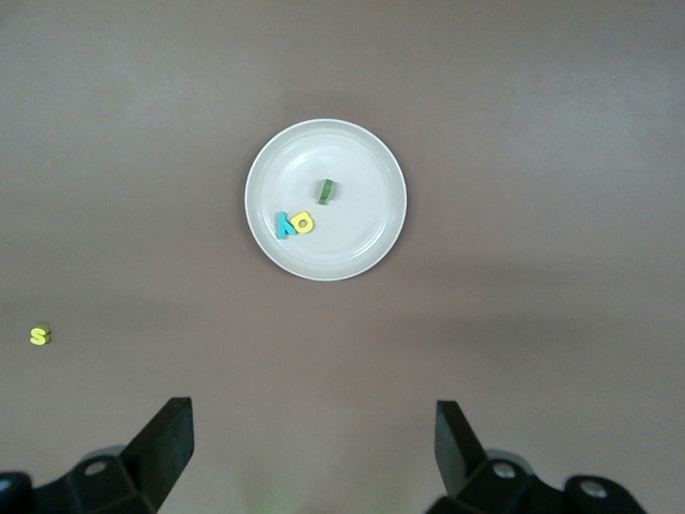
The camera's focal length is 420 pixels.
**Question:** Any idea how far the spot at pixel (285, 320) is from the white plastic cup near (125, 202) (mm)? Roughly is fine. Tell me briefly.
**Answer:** There isn't a white plastic cup in this view.

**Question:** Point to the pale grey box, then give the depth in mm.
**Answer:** No pale grey box in view, so I can't say.

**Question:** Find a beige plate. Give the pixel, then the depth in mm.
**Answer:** (326, 199), 524 millimetres

